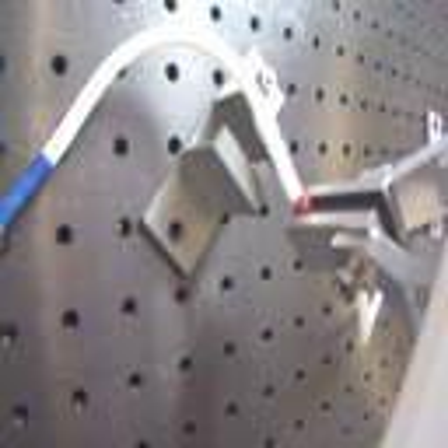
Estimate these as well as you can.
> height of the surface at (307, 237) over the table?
56 mm
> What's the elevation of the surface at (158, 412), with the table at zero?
0 mm
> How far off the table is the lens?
143 mm
